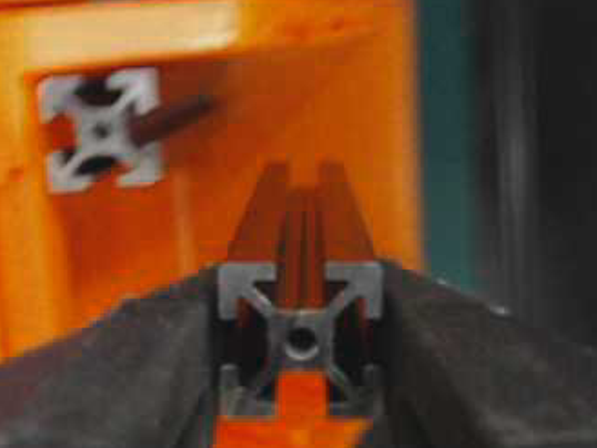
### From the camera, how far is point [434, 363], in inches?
Depth: 4.5in.

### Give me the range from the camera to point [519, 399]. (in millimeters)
Depth: 99mm.

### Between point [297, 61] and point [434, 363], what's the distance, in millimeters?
237mm

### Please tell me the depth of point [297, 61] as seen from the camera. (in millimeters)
I'd say 343mm.

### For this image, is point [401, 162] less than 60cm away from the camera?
Yes.

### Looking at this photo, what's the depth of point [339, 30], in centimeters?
It's 28.3cm away.

